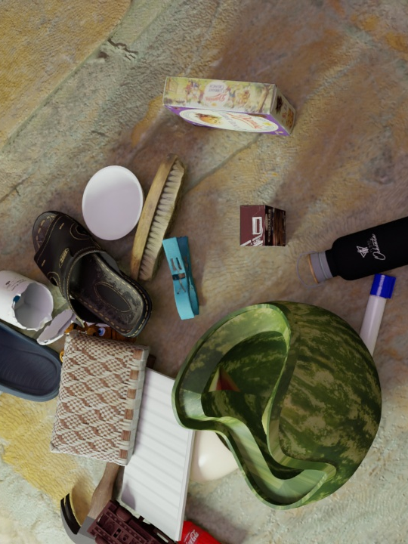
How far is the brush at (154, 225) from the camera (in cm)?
101.6
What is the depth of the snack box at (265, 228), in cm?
92.4
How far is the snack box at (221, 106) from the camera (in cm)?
93.2
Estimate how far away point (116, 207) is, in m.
1.02
